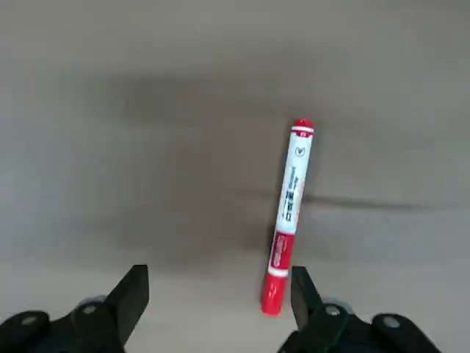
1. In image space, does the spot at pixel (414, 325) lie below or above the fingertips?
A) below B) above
A
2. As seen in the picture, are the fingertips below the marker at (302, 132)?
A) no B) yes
B
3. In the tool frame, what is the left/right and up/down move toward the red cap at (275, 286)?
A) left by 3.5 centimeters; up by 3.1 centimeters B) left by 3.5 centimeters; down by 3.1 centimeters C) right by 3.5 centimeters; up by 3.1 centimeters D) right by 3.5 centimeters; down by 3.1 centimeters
D
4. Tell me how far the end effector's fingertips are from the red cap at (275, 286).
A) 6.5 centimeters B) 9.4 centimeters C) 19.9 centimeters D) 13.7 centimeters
A
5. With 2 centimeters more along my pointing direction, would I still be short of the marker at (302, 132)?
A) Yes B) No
A
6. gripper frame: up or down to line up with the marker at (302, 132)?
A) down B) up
B
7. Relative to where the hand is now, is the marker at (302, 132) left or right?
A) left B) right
B
